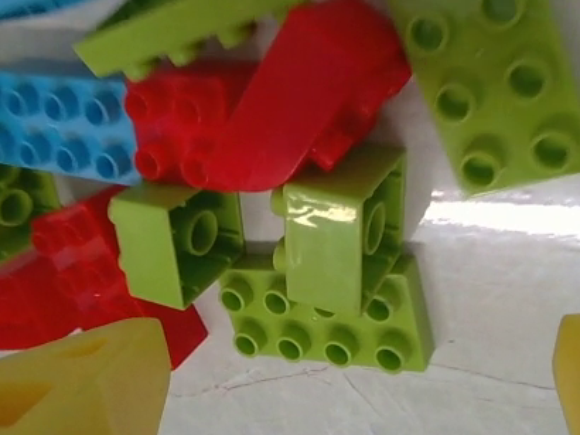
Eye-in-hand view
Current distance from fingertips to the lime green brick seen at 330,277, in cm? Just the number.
4
